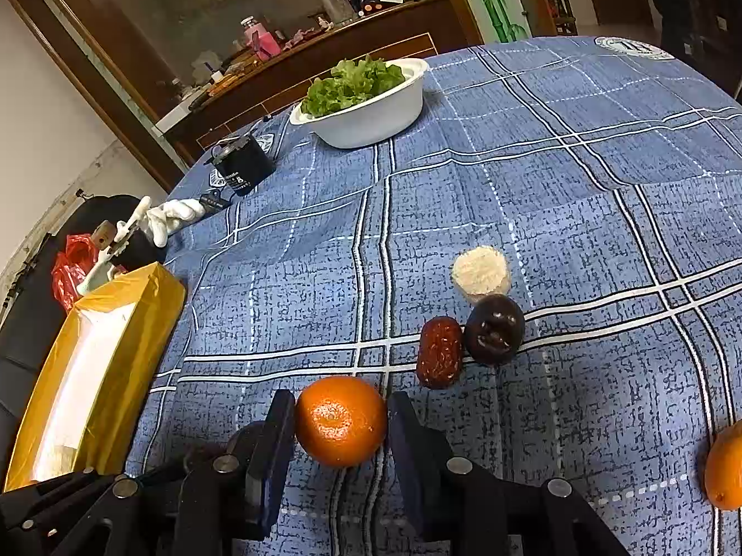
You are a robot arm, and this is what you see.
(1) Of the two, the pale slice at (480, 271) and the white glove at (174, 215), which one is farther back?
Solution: The white glove is further away.
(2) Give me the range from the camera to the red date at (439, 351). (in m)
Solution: The camera is 0.131 m from the red date at (439, 351).
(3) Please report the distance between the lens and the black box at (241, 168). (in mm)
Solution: That's 349 mm.
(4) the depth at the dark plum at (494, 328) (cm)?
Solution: Roughly 12.1 cm from the viewpoint.
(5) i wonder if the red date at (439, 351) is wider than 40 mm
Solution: No
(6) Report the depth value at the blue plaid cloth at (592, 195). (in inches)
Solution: It's roughly 5.9 in from the lens.
